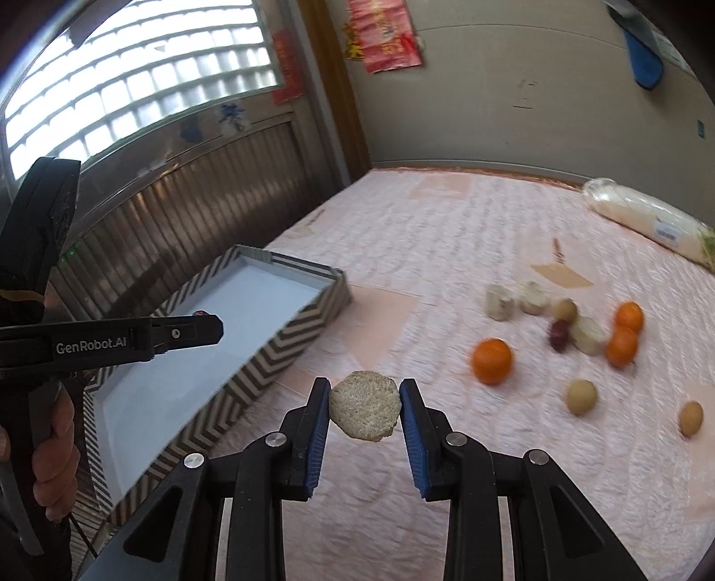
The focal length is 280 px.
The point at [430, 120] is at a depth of 58.4cm.
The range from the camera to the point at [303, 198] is 65.6cm.
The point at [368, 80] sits 56.5cm from the camera.
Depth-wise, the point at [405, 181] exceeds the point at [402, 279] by 23.5cm.
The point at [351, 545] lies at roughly 12.0cm from the camera.
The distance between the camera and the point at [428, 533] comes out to 11.7cm.
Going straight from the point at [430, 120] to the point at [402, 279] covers 59.0cm.
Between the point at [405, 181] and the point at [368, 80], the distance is 39.4cm.
